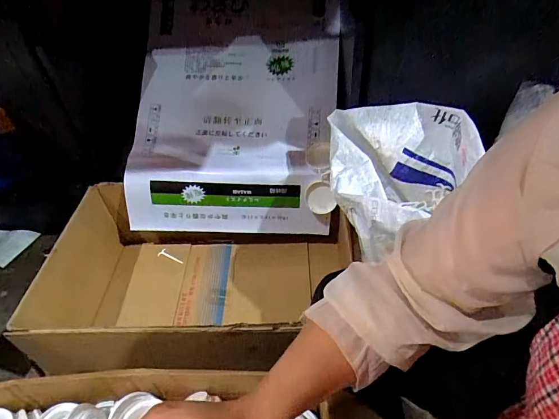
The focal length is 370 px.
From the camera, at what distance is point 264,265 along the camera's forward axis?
3.731ft

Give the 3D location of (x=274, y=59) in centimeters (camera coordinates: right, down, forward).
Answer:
(-1.8, -50.9, 126.4)

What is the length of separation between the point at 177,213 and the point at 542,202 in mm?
946

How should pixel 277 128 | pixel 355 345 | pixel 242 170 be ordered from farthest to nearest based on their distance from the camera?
pixel 277 128
pixel 242 170
pixel 355 345

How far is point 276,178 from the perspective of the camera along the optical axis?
1040mm

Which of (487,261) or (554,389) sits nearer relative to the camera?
(554,389)

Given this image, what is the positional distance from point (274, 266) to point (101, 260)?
548 mm

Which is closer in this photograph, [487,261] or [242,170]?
[487,261]

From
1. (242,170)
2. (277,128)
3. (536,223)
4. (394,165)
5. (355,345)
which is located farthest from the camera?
(277,128)

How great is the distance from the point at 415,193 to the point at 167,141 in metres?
0.698

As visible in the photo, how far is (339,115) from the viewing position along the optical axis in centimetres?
92.9

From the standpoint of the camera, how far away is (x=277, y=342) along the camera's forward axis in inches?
28.12

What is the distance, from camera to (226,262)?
113.9 cm

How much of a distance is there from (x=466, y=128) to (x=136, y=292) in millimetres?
916

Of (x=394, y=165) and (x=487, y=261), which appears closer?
(x=487, y=261)

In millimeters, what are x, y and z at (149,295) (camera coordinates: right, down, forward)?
(-368, 245, 1046)

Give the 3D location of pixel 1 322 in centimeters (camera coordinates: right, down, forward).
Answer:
(-79.1, 32.2, 104.0)

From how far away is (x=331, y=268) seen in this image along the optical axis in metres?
1.147

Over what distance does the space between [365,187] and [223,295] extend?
0.511 m

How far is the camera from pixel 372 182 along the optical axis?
79.2 cm

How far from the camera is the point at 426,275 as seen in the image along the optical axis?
34.5 centimetres

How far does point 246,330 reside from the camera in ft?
2.208

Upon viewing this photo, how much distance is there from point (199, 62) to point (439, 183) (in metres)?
0.807
